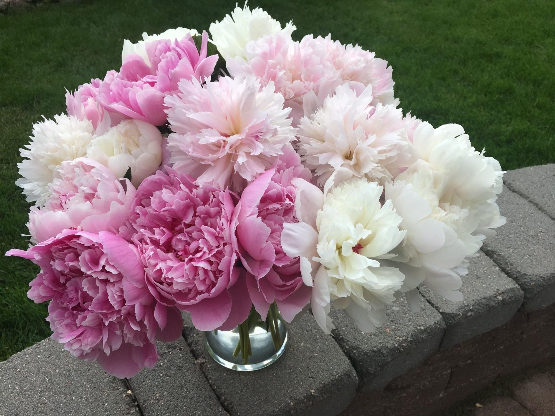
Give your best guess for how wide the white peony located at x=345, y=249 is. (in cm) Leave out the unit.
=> 14.8
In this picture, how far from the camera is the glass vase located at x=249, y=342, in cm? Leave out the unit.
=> 95.5
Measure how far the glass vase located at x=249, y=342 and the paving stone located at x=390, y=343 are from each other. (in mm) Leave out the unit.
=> 256
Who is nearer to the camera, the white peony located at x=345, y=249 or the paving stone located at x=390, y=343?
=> white peony
